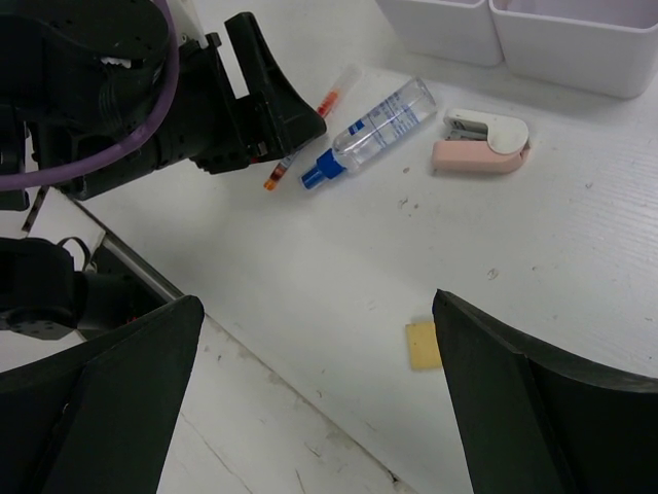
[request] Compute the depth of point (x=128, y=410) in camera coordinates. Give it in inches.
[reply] 3.8 inches.
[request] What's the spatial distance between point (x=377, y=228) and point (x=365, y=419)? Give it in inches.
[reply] 5.9 inches.
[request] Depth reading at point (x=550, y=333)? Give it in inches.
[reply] 10.1 inches.
